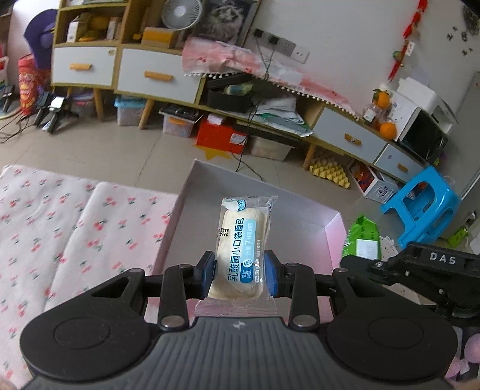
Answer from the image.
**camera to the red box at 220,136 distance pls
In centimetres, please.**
97.4 centimetres

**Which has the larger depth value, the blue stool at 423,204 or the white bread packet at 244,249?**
the blue stool

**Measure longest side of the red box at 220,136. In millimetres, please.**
224 millimetres

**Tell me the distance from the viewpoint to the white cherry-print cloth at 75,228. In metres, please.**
0.211 metres

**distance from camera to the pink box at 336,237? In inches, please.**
12.9 inches

